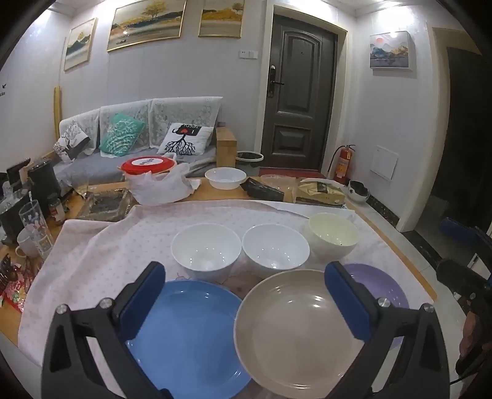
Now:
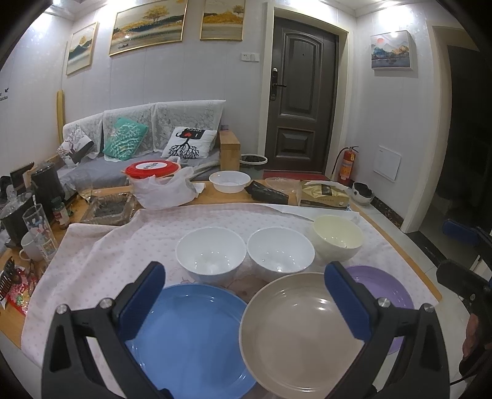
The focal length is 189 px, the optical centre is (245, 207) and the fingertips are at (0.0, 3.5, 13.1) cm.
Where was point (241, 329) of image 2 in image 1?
[236, 326]
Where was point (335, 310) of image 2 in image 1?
[331, 308]
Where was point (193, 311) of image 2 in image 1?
[188, 307]
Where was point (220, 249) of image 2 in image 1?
[215, 245]
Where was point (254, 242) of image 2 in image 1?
[249, 238]
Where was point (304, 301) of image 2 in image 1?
[299, 299]
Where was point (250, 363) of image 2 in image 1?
[245, 362]
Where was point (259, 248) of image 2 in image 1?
[254, 245]
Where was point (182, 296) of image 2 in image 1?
[178, 292]
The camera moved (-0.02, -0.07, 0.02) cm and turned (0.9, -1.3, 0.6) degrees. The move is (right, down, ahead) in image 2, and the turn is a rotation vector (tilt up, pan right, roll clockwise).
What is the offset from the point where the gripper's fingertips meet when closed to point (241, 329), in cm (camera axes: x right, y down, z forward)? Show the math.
Match in image 1: (236, 326)
Lens distortion: too large to triangulate
Depth by eye ≈ 18.9 cm
Right of the camera ≈ -0.5 cm
Down from the camera ≈ 14.3 cm
Offset = (right, down, depth) - fingertips = (-0.5, 14.3, 18.9) - (0.0, 3.5, 13.1) = (-0.5, 10.8, 5.8) cm
Between the fingers? no
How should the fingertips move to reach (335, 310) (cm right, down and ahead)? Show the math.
Match in image 1: (331, 308)
Lens distortion: too large to triangulate
Depth by eye ≈ 23.5 cm
Right of the camera ≈ 13.7 cm
Down from the camera ≈ 15.7 cm
Offset = (right, down, depth) - fingertips = (13.7, 15.7, 23.5) - (0.0, 3.5, 13.1) = (13.7, 12.2, 10.4) cm
Between the fingers? no
